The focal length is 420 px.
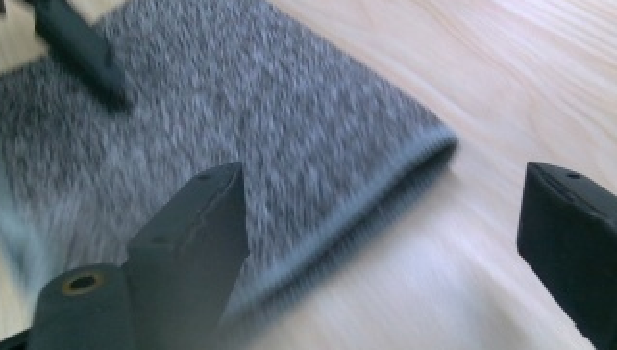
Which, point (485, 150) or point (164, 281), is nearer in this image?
point (164, 281)

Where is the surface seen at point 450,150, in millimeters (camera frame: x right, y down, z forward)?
(50, -8, 141)

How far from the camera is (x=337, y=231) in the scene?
0.13m

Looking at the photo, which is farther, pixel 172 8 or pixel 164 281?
pixel 172 8

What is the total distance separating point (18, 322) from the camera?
0.503ft

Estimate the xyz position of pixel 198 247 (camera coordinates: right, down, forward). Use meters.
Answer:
(-0.018, 0.012, 0.072)

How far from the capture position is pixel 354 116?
13.5 cm

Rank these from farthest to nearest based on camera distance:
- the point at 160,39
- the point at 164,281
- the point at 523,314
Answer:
the point at 160,39 → the point at 523,314 → the point at 164,281

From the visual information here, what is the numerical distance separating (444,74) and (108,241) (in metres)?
0.14

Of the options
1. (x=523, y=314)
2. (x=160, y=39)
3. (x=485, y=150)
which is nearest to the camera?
(x=523, y=314)

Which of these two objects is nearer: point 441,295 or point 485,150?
point 441,295

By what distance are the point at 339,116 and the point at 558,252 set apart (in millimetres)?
78

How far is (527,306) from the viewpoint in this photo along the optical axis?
4.73 inches

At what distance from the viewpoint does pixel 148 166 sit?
156mm

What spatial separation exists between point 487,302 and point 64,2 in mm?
180

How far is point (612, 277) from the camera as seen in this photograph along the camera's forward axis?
0.213 ft

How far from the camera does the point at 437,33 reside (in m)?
0.19

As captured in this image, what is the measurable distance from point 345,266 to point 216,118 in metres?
0.07

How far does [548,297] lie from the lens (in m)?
0.12

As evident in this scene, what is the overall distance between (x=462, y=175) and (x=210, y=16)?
12.8cm

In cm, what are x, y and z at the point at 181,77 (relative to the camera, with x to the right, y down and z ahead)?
(-5.1, -3.9, 17.3)

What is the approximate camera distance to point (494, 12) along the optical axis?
0.617 ft

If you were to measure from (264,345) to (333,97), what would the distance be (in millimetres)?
83
